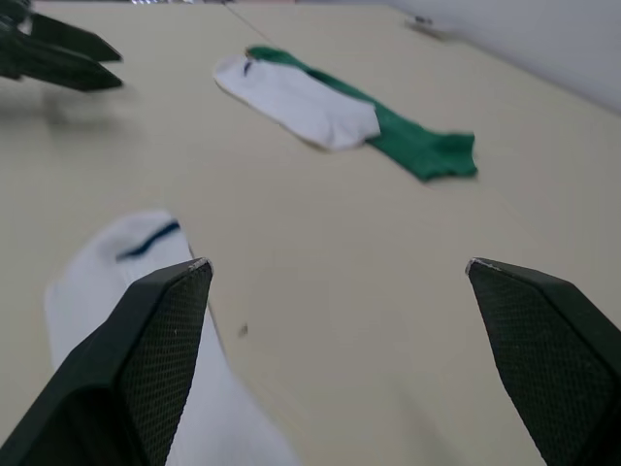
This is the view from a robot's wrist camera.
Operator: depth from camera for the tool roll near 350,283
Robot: I can't spot any tool roll.
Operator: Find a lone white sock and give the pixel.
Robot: 95,283
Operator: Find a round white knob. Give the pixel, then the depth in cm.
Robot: I'd need a view that shows the round white knob, and this one doesn't.
